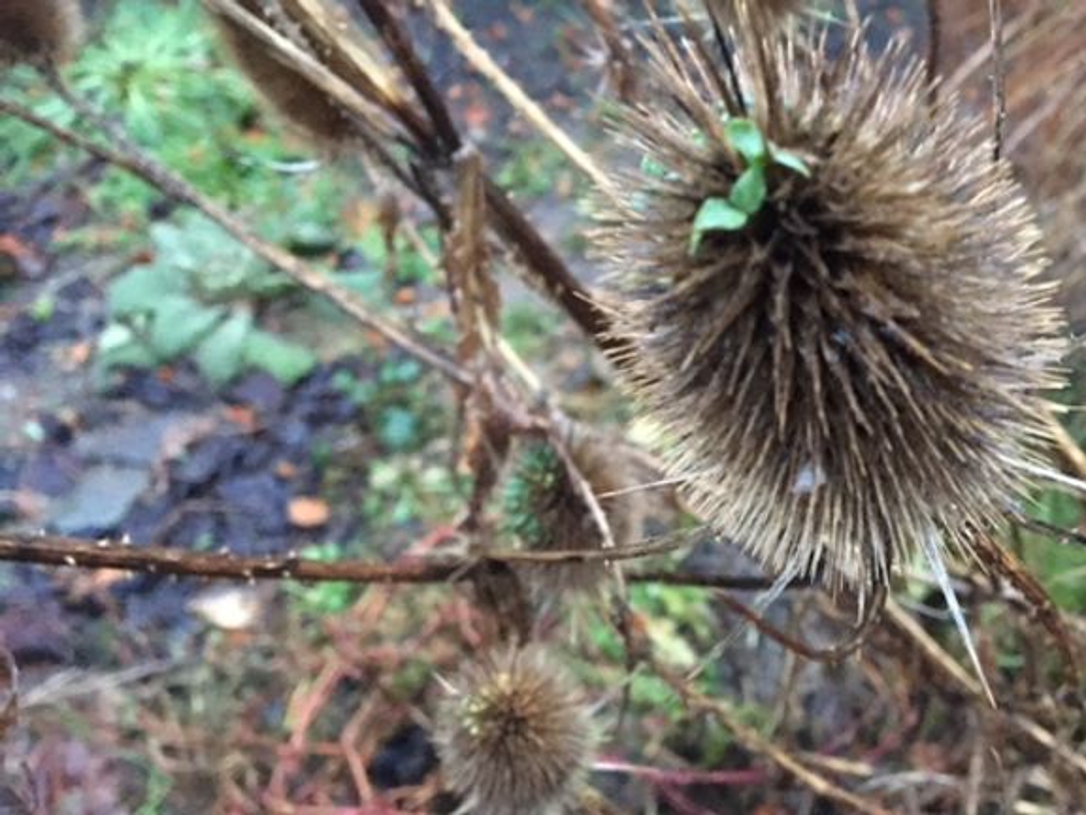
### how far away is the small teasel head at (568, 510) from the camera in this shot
0.444 meters.

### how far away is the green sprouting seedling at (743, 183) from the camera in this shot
0.302 meters.

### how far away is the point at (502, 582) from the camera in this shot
0.448 meters.

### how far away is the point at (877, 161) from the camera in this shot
0.314 meters.

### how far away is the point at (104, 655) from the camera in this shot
0.586 meters.

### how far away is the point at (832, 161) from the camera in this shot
0.310 meters.

